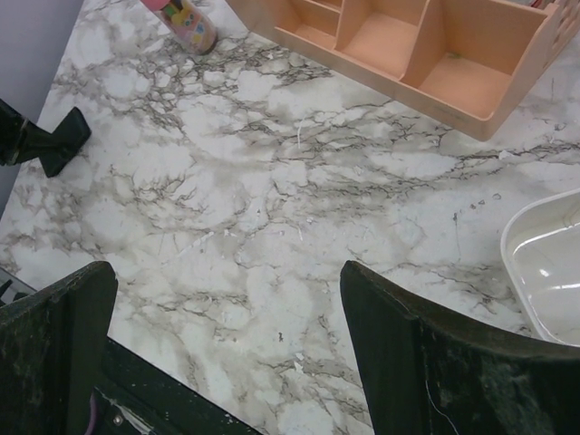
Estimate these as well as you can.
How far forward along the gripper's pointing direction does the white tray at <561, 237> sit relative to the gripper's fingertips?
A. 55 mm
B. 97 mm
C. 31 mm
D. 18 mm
B.
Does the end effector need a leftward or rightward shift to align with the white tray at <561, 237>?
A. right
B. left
A.
